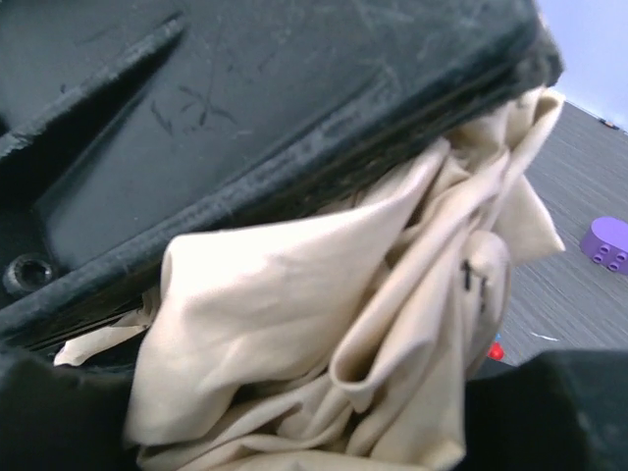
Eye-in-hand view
(1) How far into the scene is the point at column 378, row 234, counting from the camera? No need to be exact.
Solution: 60 mm
(2) So how far away from us is the point at column 547, row 197 in this picture? No need to be exact.
Solution: 526 mm
(3) Depth of the point at column 383, row 358 from the viewer? No need to be exact.
Solution: 61 mm
(4) Please report the distance between the lens and the point at column 0, row 256. No need to be exact.
Solution: 62 mm
(5) From the camera's point of view, is the point at column 84, row 259 more than 48 mm away? (yes/no)
Solution: yes
(6) Find the depth of the point at column 144, row 78. No need to be exact.
Solution: 54 mm
(7) Let me check the distance from the point at column 383, row 358 to the point at column 404, row 167. No need to be exact.
Solution: 28 mm
(8) How far does the camera sit from the point at column 404, row 167? No need to be exact.
Solution: 63 mm
